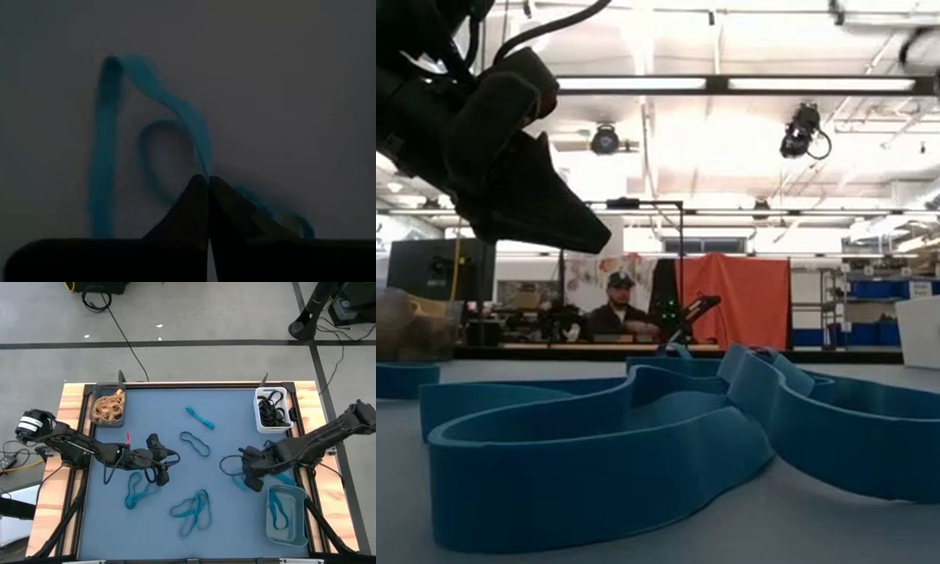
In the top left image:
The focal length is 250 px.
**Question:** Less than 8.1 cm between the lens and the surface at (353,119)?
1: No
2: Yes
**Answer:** 1

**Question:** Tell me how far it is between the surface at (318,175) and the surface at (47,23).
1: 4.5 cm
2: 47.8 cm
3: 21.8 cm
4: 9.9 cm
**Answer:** 3

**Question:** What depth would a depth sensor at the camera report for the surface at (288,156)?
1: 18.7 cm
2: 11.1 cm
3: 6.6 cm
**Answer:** 1

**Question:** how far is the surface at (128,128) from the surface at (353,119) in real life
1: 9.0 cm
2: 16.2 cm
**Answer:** 2

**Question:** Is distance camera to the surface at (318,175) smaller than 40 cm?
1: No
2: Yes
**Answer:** 2

